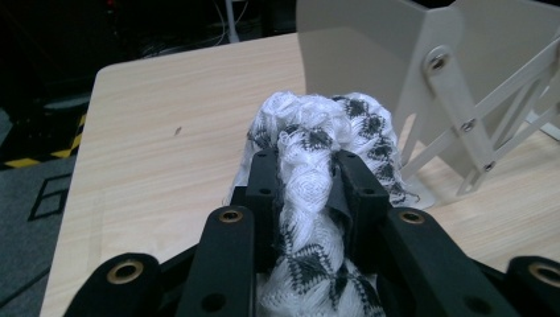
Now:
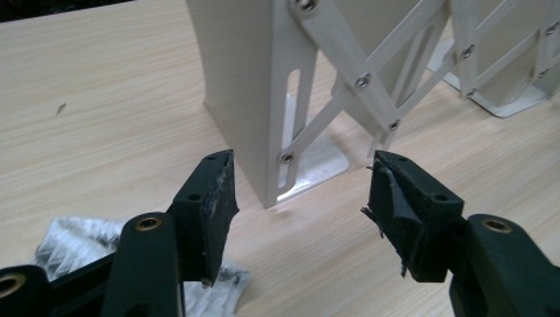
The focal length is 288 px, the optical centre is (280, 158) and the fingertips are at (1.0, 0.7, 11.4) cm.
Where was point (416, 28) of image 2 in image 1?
[524, 82]
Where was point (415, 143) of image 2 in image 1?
[504, 185]
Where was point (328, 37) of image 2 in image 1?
[446, 89]
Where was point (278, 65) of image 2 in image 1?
[400, 109]
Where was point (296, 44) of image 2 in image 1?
[419, 94]
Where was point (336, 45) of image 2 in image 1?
[451, 95]
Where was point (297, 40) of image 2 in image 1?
[421, 91]
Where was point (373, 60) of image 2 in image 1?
[480, 107]
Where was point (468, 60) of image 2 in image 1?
out of view
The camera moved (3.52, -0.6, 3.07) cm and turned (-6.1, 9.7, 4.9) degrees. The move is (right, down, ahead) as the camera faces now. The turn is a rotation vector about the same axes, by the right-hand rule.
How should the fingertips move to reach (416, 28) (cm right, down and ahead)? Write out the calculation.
In image 1: (524, 82)
Lens distortion: small
Corrected for the turn = (524, 82) rotated by (6.1, -9.7, -4.9) degrees = (449, 42)
Parallax in x = 449 - 416 = 33 px
Pixels from centre = 449 - 280 = 169 px
Depth = (focal length · move right - pixels from centre · move ahead) / parallax = (288 · 3.52 - 169 · 3.07) / 33 = (1013.76 - 518.83) / 33 = 494.93 / 33 = 15.0 cm
Right of the camera ≈ 7.2 cm
Down from the camera ≈ -6.8 cm
Offset = (right, down, depth) - fingertips = (7.2, -6.8, 15.0) - (1.0, 0.7, 11.4) = (6.2, -7.5, 3.6) cm
If I closed now, would that point be between the fingertips? no
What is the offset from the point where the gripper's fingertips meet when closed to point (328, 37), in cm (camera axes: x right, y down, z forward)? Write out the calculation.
In image 1: (446, 89)
Lens distortion: small
Corrected for the turn = (446, 89) rotated by (6.1, -9.7, -4.9) degrees = (383, 51)
Parallax in x = 383 - 328 = 55 px
Pixels from centre = 383 - 280 = 103 px
Depth = (focal length · move right - pixels from centre · move ahead) / parallax = (288 · 3.52 - 103 · 3.07) / 55 = (1013.76 - 316.21) / 55 = 697.55 / 55 = 12.7 cm
Right of the camera = (x - centre x) · depth / focal length = (328 - 280) · 12.7 / 288 = 2.1 cm
Down from the camera = (y - centre y) · depth / focal length = (37 - 158) · 12.7 / 288 = -5.3 cm
Offset = (right, down, depth) - fingertips = (2.1, -5.3, 12.7) - (1.0, 0.7, 11.4) = (1.1, -6.0, 1.3) cm
If I closed now, would that point be between the fingertips? no
